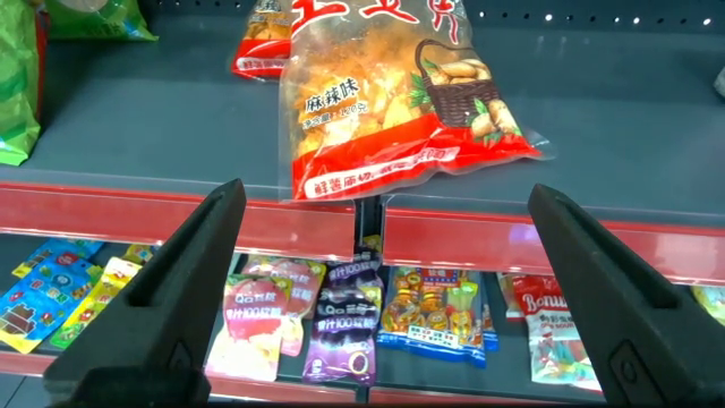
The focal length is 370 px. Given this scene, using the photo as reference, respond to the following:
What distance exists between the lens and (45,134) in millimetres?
299

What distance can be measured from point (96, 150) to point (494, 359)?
53.4 centimetres

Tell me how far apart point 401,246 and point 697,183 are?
21.6 cm

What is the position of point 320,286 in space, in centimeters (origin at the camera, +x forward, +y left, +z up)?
(59.8, 6.5, -12.3)

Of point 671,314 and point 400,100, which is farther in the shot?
point 400,100

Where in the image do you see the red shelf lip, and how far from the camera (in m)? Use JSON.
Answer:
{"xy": [476, 231], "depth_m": 0.238}

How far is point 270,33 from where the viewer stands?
35.0cm

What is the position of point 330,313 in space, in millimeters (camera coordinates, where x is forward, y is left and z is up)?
(571, 47, -160)

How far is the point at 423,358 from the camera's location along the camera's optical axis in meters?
0.522

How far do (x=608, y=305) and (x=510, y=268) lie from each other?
16.9 centimetres

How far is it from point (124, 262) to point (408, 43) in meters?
0.556

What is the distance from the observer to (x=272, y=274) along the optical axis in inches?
23.28

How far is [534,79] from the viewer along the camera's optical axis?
34.4 cm

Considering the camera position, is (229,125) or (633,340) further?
(229,125)

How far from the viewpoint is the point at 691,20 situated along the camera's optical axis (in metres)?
0.413

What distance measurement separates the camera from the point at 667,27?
1.368 feet

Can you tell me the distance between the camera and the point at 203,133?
11.91 inches
